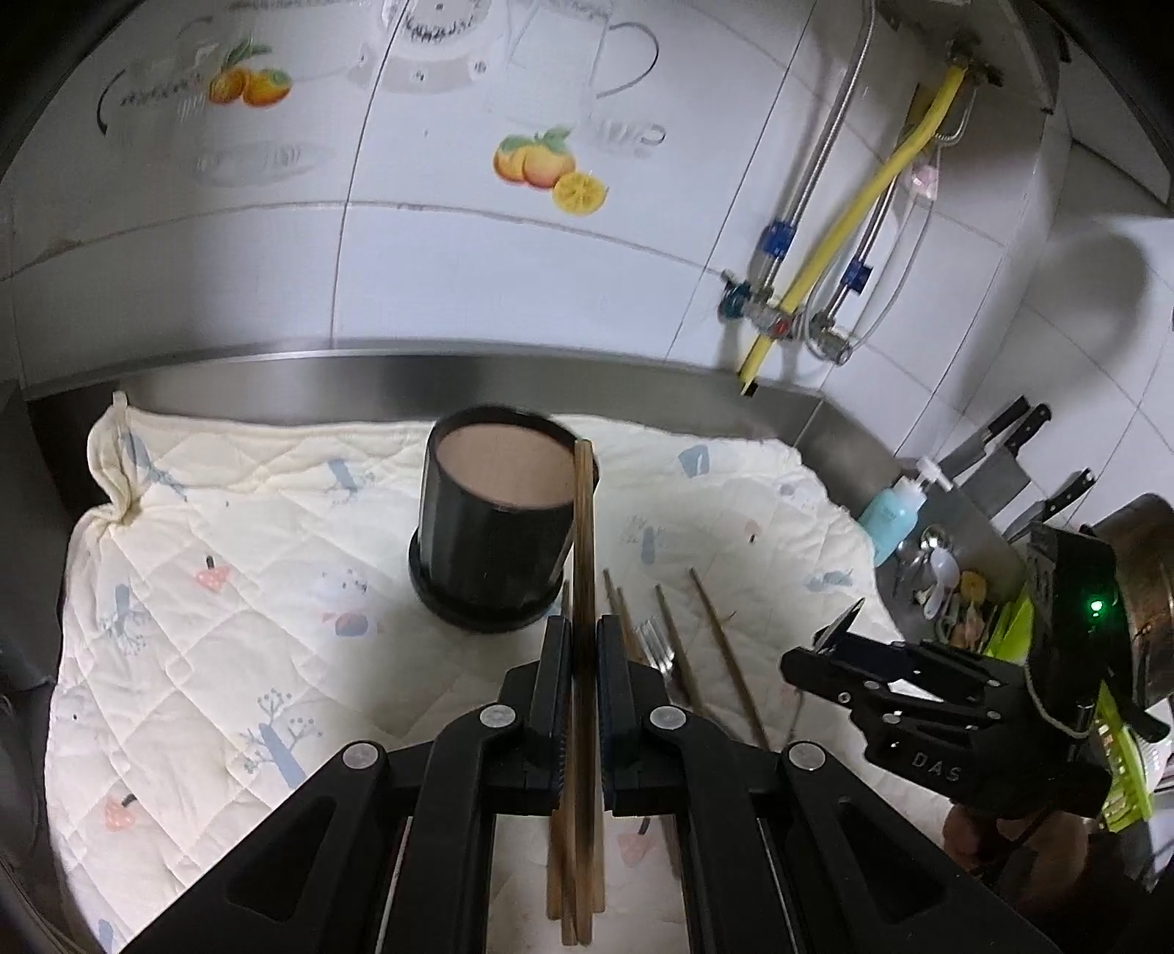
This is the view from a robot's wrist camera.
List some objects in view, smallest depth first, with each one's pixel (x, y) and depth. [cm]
1. black cylindrical container: [489, 547], 24.2 cm
2. metal fork: [659, 650], 32.0 cm
3. metal fork: [656, 648], 32.1 cm

